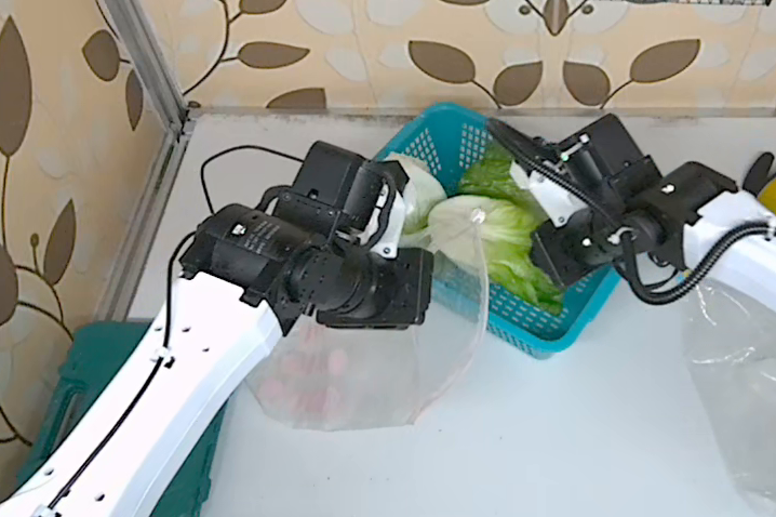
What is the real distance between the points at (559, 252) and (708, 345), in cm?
29.0
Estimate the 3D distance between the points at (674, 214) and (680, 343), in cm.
40.3
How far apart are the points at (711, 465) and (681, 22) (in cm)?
60.5
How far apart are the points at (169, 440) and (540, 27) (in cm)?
83.1
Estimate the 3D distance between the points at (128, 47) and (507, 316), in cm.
69.9
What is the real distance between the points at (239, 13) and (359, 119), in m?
0.231
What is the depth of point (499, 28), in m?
1.146
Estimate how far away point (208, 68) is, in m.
1.217
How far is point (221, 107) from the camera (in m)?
1.276
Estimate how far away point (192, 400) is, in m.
0.450
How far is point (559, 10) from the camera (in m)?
1.124
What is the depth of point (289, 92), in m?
1.245
